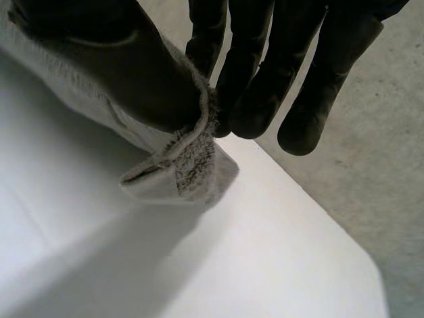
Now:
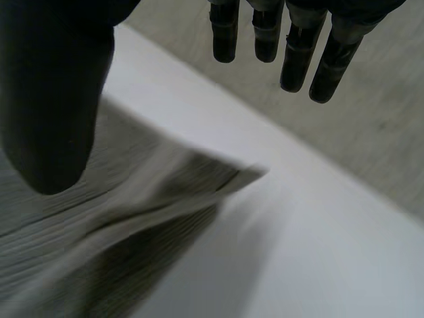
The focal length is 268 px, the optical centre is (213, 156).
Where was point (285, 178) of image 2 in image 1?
[262, 193]
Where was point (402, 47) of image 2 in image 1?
[359, 110]
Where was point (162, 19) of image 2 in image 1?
[179, 38]
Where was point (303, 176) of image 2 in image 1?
[275, 193]
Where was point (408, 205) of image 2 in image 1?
[344, 223]
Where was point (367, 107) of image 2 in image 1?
[329, 147]
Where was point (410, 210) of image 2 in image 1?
[345, 226]
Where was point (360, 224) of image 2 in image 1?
[309, 233]
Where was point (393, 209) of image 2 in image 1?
[334, 224]
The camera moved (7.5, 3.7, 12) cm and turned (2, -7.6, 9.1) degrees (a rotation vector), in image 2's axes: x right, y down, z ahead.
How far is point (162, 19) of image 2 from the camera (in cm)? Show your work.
In image 1: (179, 38)
Lens distortion: small
Corrected for the turn = (179, 38) rotated by (-2, 7.6, -9.1) degrees = (198, 54)
Disparity in x = 198 - 162 = 36 px
Pixels from centre = 198 - 213 = -15 px
Depth = (focal length × move right - pixels from centre × move ahead) / disparity = (268 × 7.5 - (-15) × 12) / 36 = (2010 - (-180)) / 36 = 2190 / 36 = 60.8 cm
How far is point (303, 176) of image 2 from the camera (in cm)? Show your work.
In image 1: (275, 193)
Lens distortion: small
Corrected for the turn = (275, 193) rotated by (-2, 7.6, -9.1) degrees = (320, 191)
Disparity in x = 320 - 303 = 17 px
Pixels from centre = 320 - 213 = 107 px
Depth = (focal length × move right - pixels from centre × move ahead) / disparity = (268 × 7.5 - 107 × 12) / 17 = (2010 - 1284) / 17 = 726 / 17 = 42.7 cm
